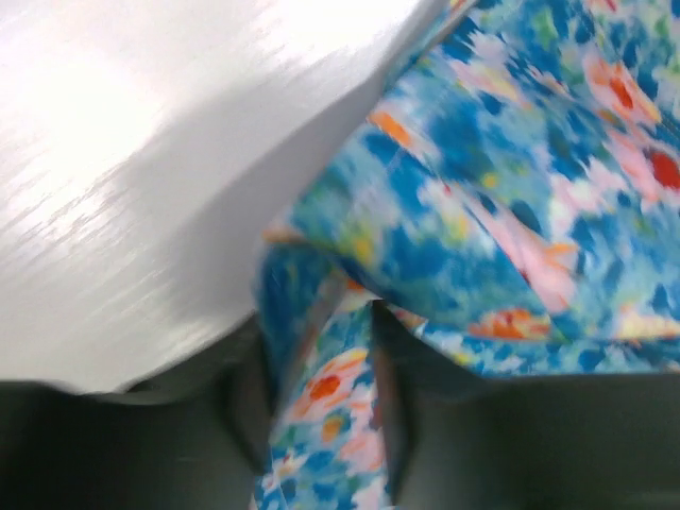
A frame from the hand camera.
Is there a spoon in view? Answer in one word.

No

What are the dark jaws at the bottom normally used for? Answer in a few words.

Gripping and holding things

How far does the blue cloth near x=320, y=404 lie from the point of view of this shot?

16.0 cm.

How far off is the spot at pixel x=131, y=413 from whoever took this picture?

4.3 cm.

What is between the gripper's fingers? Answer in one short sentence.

Part of the floral cloth is between the gripper's fingers.

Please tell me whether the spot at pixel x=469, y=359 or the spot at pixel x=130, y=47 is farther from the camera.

The spot at pixel x=469, y=359.

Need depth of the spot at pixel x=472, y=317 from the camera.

13.8 cm.

